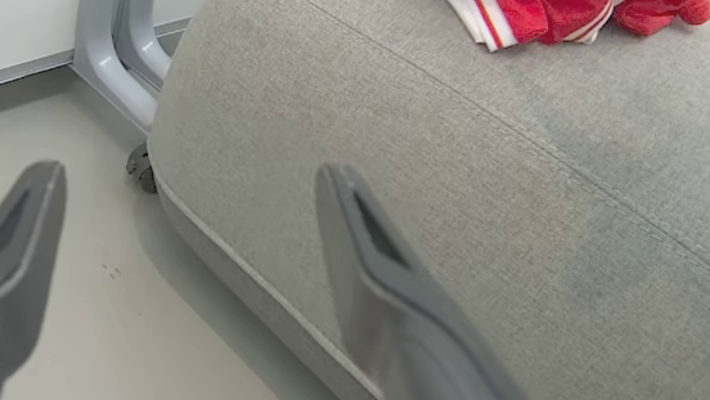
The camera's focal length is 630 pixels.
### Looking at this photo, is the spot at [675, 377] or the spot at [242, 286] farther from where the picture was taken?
The spot at [242, 286]

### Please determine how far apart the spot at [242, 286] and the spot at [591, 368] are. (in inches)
~10.4 inches

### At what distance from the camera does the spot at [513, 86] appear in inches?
~16.3 inches

